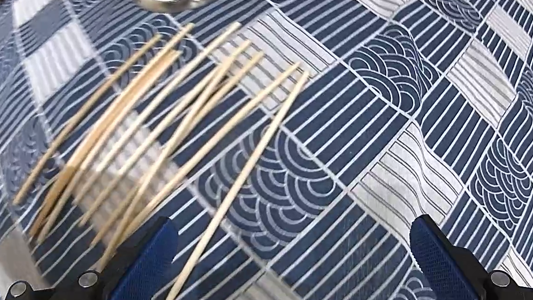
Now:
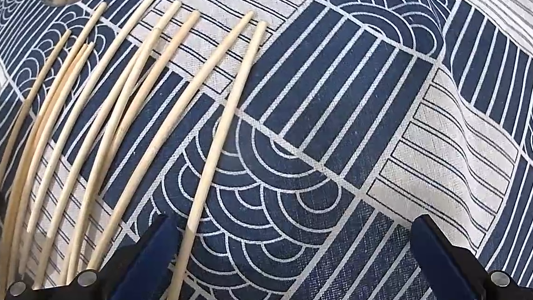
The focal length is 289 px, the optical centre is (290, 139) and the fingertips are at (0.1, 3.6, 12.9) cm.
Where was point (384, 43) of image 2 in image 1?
[380, 100]
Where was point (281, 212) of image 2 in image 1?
[295, 190]
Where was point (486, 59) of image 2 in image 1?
[451, 121]
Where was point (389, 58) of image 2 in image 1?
[381, 110]
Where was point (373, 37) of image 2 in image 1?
[373, 94]
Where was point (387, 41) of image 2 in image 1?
[381, 99]
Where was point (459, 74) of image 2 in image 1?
[427, 128]
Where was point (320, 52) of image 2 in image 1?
[338, 98]
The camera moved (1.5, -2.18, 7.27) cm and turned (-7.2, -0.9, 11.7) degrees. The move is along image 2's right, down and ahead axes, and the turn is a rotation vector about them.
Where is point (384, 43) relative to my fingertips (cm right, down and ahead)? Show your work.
Match in image 1: (380, 100)
Lens distortion: too large to triangulate
Depth ≈ 13.7 cm
Right of the camera ≈ 4.9 cm
Down from the camera ≈ -4.9 cm
Offset = (right, down, depth) − fingertips = (4.9, -4.9, 13.7) − (0.1, 3.6, 12.9) = (4.8, -8.5, 0.8) cm
Between the fingers? no
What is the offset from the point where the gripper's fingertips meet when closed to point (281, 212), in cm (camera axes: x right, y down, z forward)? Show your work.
Match in image 1: (295, 190)
Lens distortion: small
With the camera's turn undone = (295, 190) rotated by (7.2, 0.9, -11.7) degrees = (306, 151)
Shift in y = 151 − 212 = -61 px
Pixels from centre = 151 − 139 = 12 px
Depth = (focal length × move down − pixels from centre × move ahead) / shift = (289 × (-2.18) − 12 × 7.27) / (-61) = (-630.02 − 87.24) / (-61) = -717.26 / (-61) = 11.8 cm
Right of the camera = (x − centre x) × depth / focal length = (281 − 290) × 11.8 / 289 = -0.4 cm
Down from the camera = (y − centre y) × depth / focal length = (212 − 139) × 11.8 / 289 = 3.0 cm
Offset = (right, down, depth) − fingertips = (-0.4, 3.0, 11.8) − (0.1, 3.6, 12.9) = (-0.5, -0.6, -1.1) cm
Between the fingers? yes
